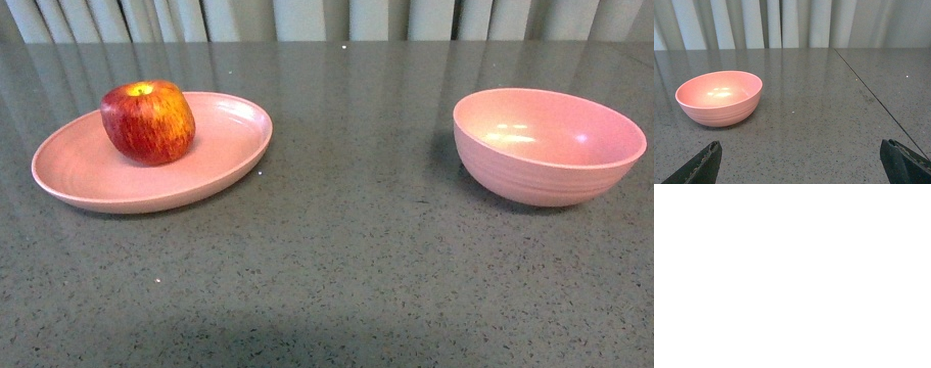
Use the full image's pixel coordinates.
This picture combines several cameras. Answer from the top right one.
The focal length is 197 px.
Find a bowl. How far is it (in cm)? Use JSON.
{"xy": [720, 99], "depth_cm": 37.7}
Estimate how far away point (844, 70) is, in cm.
52.2
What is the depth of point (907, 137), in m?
0.288
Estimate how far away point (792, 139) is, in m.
0.287
